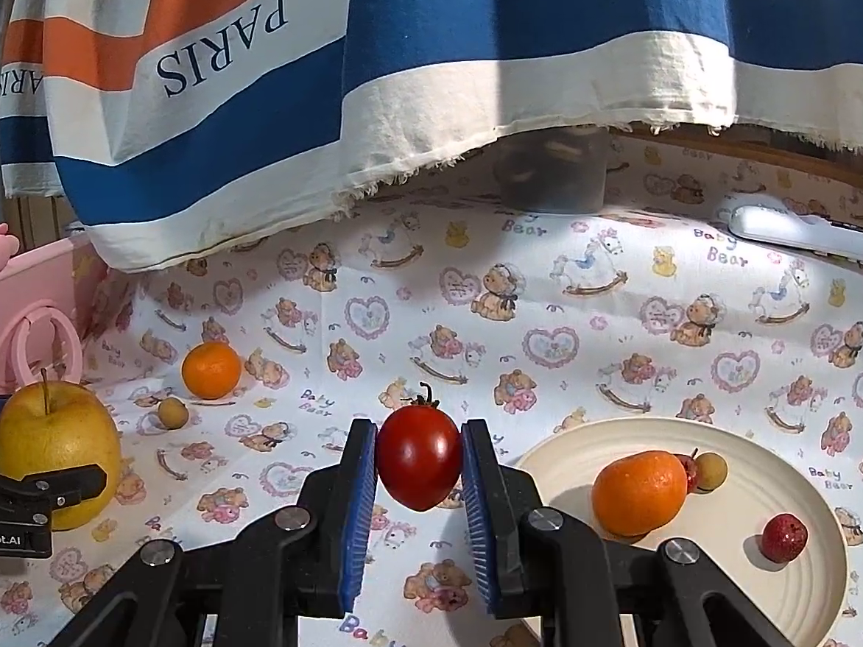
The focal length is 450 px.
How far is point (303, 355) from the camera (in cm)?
35.7
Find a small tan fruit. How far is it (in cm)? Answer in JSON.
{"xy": [172, 411], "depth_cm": 29.1}
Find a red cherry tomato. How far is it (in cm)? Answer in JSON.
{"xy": [418, 442], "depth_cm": 11.4}
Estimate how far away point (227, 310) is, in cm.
36.4
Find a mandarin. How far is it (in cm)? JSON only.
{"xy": [639, 492], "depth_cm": 18.0}
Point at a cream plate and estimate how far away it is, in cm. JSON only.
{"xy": [741, 498], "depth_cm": 20.0}
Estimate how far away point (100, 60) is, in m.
0.30
